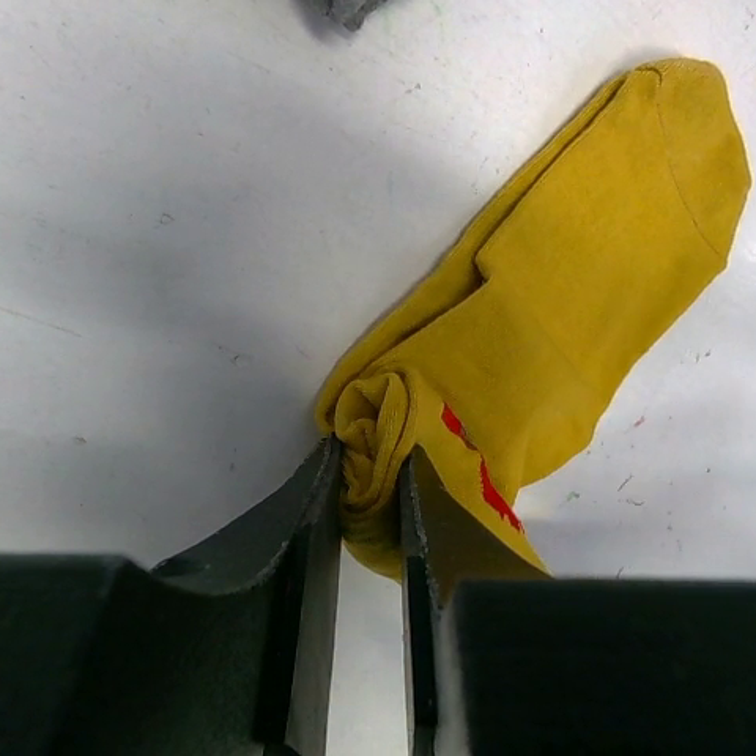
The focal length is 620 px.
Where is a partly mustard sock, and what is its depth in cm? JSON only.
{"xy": [493, 370], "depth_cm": 16.3}
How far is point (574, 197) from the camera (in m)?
0.166
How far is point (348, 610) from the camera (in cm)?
18.8
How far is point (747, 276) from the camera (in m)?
0.239
